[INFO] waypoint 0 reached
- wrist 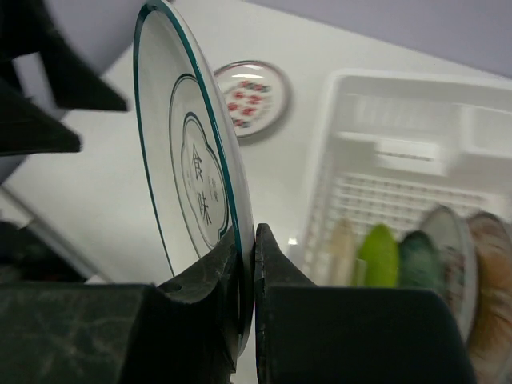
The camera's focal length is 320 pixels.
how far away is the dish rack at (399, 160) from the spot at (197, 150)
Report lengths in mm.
417 mm.
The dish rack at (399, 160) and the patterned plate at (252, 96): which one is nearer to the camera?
The dish rack.
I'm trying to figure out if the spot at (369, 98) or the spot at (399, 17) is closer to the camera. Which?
The spot at (369, 98).
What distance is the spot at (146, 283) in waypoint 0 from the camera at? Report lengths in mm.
573 mm.
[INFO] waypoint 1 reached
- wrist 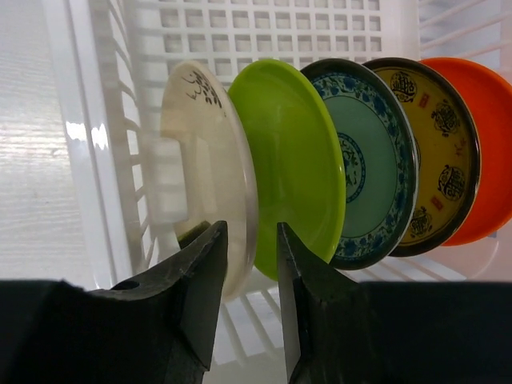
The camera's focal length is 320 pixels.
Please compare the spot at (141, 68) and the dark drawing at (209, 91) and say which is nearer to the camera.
The dark drawing at (209, 91).
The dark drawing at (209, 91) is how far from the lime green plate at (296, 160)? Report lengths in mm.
61 mm.
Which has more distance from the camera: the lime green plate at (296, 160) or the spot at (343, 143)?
The spot at (343, 143).
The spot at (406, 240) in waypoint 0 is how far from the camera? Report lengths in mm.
431 mm.
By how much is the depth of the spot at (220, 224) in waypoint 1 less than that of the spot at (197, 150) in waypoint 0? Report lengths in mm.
44 mm.
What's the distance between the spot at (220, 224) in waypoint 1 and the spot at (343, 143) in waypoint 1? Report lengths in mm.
122 mm.
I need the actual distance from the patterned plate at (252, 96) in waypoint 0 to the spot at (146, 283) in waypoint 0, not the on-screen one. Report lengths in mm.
423 mm.
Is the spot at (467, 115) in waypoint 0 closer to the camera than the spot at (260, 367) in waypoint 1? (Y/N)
N.
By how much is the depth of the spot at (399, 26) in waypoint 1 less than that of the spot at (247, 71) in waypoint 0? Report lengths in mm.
363 mm.
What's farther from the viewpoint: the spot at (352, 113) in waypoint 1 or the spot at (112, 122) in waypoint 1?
The spot at (352, 113) in waypoint 1.
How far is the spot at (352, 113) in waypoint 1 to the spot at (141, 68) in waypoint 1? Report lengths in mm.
178 mm.
